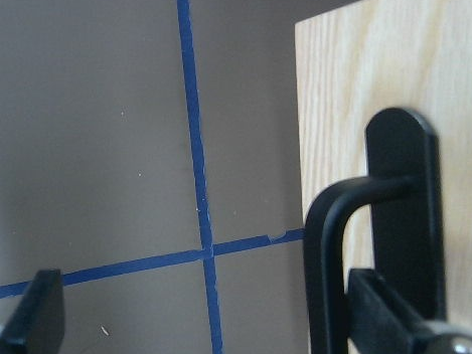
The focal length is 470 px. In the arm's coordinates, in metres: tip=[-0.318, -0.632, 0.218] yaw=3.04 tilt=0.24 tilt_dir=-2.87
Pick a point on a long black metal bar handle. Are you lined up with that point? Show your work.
Long black metal bar handle: pixel (324, 272)
Going straight down, the gripper lands at: (129, 187)
Offset right in the image ≈ 0.031 m
Offset up in the image ≈ 0.009 m (as if seen from straight overhead; perspective puts the point's pixel below the landing spot)
Image right, in the arm's axes = (cos(yaw), sin(yaw)) = (cos(3.04), sin(3.04)) = (-0.995, 0.101)
Image up, in the arm's axes = (-sin(yaw), cos(yaw)) = (-0.101, -0.995)
Move = offset right × image right + offset up × image up = 0.031 × (-0.995, 0.101) + 0.009 × (-0.101, -0.995) = (-0.032, -0.006) m
Goal = tip + move = (-0.318, -0.632) + (-0.032, -0.006) = (-0.350, -0.638) m
Distance to move = √((-0.032)² + (-0.006)²) = 0.033 m
Lined up (within 0.02 m)? 0.033 ≥ 0.02, so no
